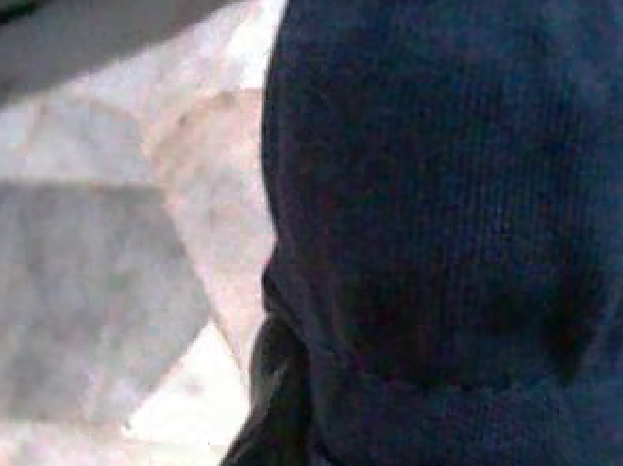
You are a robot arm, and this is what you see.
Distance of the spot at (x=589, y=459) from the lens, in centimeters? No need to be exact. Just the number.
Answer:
6
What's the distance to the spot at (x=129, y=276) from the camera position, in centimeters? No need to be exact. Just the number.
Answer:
89
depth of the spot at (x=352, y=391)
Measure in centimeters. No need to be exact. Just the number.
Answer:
6
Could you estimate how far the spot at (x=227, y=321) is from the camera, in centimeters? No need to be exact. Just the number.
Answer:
84
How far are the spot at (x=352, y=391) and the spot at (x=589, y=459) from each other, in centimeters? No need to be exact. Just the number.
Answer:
2
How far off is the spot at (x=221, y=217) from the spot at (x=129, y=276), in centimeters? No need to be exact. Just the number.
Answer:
13
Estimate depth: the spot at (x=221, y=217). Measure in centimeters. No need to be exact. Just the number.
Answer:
88
